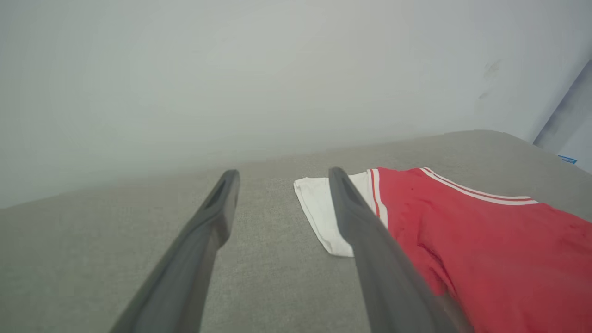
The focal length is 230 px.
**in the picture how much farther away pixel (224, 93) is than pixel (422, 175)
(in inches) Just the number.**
4.9

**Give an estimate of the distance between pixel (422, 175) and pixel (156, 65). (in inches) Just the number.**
19.5

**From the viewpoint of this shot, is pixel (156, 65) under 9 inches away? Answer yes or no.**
No.

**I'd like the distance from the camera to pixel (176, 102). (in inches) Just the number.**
17.9

